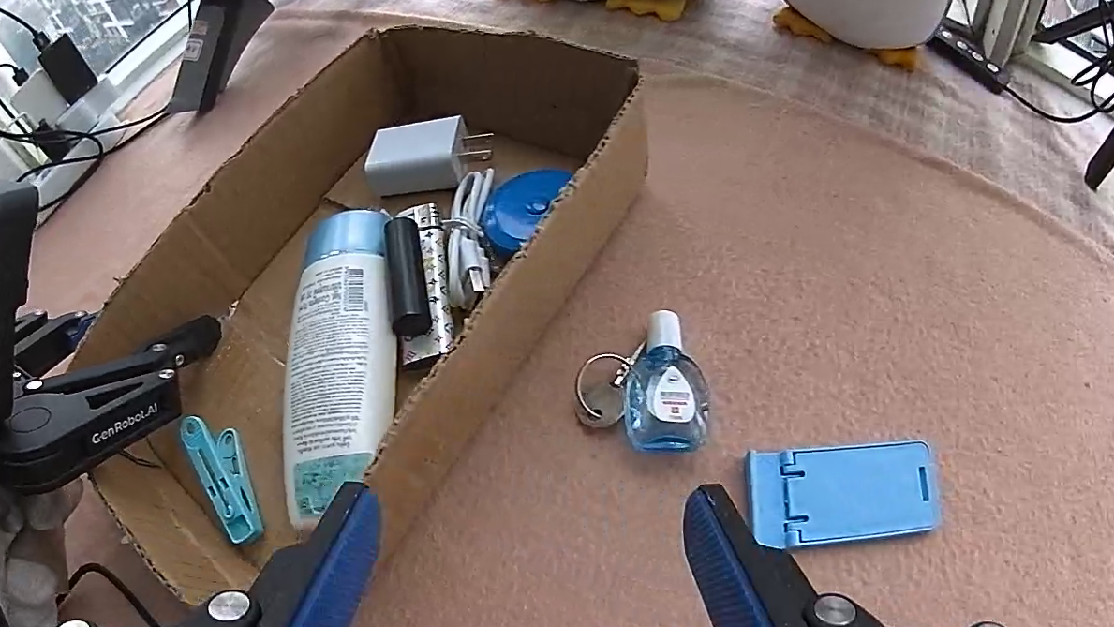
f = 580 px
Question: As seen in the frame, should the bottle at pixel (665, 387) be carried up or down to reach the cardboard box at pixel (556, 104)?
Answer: Up

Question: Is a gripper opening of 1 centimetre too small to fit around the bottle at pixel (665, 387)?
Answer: Yes

